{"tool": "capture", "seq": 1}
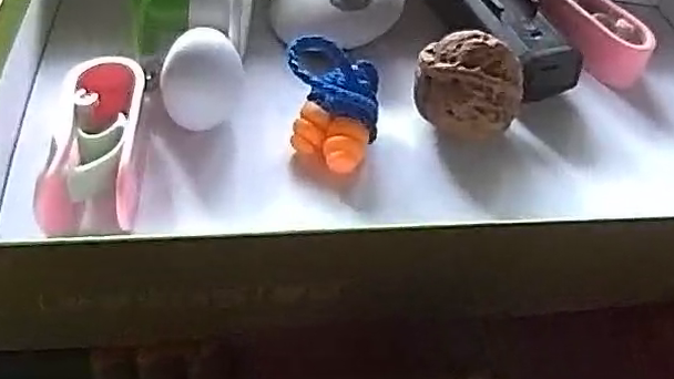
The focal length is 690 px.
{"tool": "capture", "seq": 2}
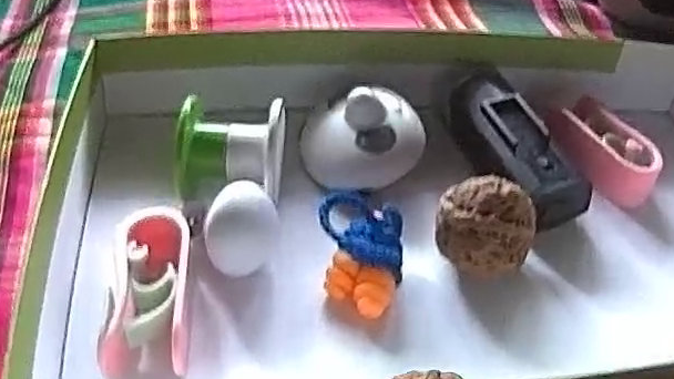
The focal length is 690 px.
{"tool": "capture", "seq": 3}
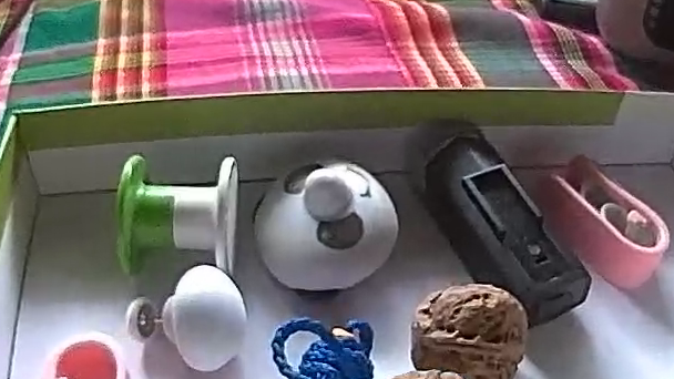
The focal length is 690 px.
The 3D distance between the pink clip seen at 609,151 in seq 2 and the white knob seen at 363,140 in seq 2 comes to 8.7 centimeters.
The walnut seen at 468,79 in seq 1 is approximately 2.9 centimeters in width.
